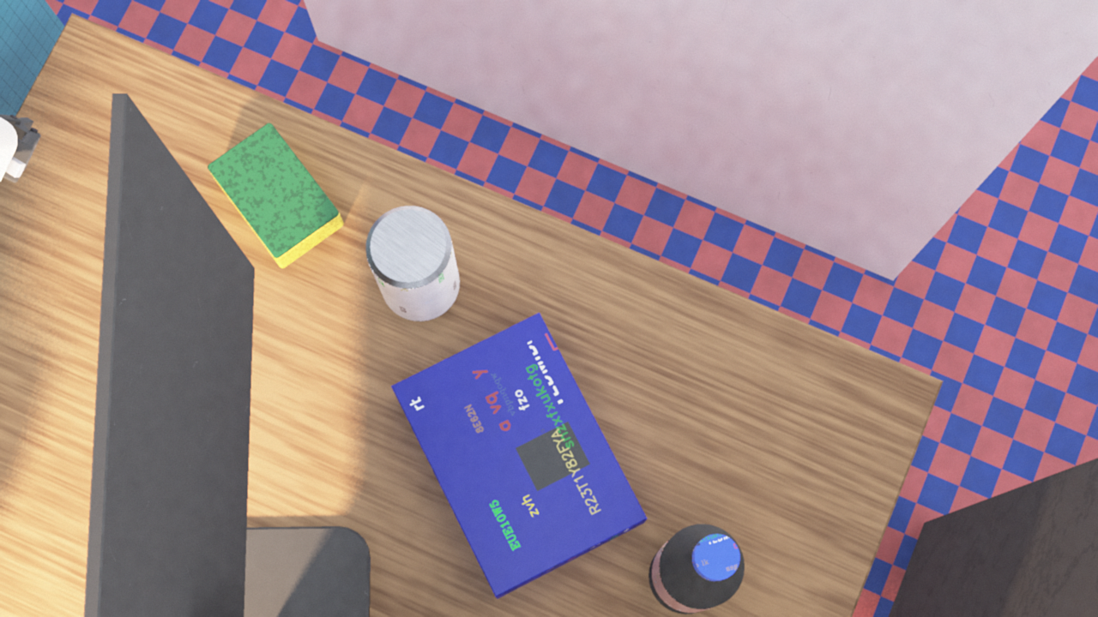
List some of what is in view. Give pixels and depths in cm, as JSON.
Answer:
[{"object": "sponge", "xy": [275, 194], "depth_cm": 126.4}, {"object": "box", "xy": [519, 455], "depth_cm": 121.3}]

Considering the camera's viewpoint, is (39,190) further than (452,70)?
No

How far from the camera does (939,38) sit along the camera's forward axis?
1.348m

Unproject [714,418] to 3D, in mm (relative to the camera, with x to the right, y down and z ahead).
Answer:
(137, 91, 1260)

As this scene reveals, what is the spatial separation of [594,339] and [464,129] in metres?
0.834

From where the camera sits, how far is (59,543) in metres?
1.235

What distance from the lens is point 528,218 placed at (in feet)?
4.263

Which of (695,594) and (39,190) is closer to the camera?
(695,594)

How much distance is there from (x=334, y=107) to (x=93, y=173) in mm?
773

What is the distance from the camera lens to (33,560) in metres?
1.232

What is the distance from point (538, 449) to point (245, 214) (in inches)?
12.26

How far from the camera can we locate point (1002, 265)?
6.595 ft

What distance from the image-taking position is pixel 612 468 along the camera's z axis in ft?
3.973

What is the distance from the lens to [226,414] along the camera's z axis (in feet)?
3.497

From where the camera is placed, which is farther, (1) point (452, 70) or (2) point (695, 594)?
(1) point (452, 70)

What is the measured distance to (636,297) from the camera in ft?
4.211

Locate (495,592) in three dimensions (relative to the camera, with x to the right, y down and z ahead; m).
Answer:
(-0.042, 0.222, 1.188)

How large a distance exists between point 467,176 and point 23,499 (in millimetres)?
917
